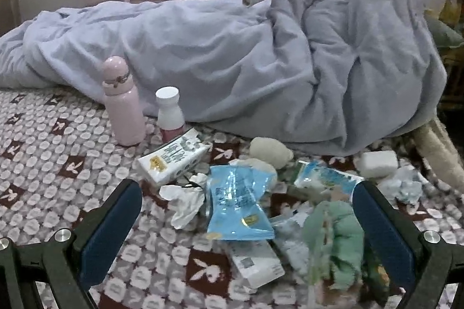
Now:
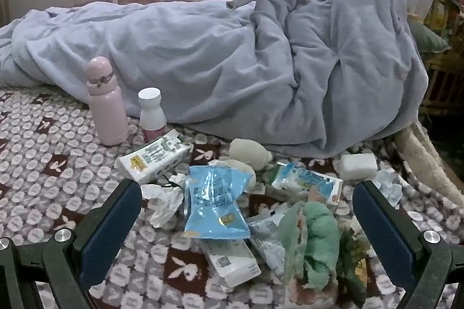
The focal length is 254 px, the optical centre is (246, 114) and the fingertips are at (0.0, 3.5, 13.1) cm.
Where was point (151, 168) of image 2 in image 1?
[171, 168]
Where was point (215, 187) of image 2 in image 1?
[237, 187]
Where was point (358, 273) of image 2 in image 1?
[381, 272]
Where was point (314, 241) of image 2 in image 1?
[339, 241]
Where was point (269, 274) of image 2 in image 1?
[292, 274]
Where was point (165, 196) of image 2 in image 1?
[186, 197]
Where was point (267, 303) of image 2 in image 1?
[290, 303]
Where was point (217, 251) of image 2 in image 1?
[240, 252]
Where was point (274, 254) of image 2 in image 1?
[297, 254]
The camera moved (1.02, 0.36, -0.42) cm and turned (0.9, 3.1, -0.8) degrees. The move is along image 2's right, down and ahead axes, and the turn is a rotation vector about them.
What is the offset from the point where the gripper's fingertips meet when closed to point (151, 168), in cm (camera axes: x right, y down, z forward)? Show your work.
In image 1: (171, 168)
Lens distortion: small
With the camera's turn undone = (171, 168) rotated by (-0.9, -3.1, 0.8) degrees = (155, 172)
Disparity in x = 155 - 151 = 4 px, too small to triangulate
Depth ≈ 35.1 cm
Right of the camera ≈ -14.0 cm
Down from the camera ≈ 8.0 cm
Offset = (right, down, depth) - fingertips = (-14.0, 8.0, 35.1) - (0.0, 3.5, 13.1) = (-14.0, 4.5, 22.0) cm
Between the fingers? no
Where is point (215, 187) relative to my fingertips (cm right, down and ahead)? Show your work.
In image 1: (237, 187)
Lens distortion: small
With the camera's turn undone = (237, 187) rotated by (-0.9, -3.1, 0.8) degrees = (222, 191)
Disparity in x = 222 - 215 = 7 px, too small to triangulate
Depth ≈ 30.7 cm
Right of the camera ≈ -3.9 cm
Down from the camera ≈ 9.1 cm
Offset = (right, down, depth) - fingertips = (-3.9, 9.1, 30.7) - (0.0, 3.5, 13.1) = (-3.9, 5.6, 17.6) cm
Between the fingers? no
